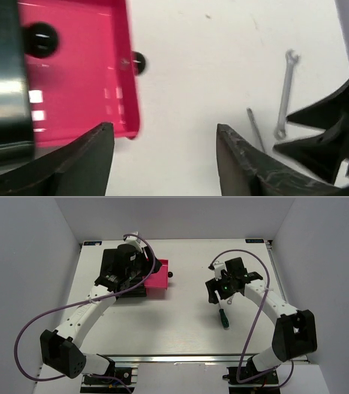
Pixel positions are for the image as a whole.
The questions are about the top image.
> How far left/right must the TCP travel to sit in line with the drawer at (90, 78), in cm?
left by 9 centimetres
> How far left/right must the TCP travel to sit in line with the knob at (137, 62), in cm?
left by 4 centimetres
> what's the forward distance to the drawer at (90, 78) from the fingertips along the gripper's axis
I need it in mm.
147 millimetres
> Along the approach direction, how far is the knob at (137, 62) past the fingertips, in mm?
171 millimetres
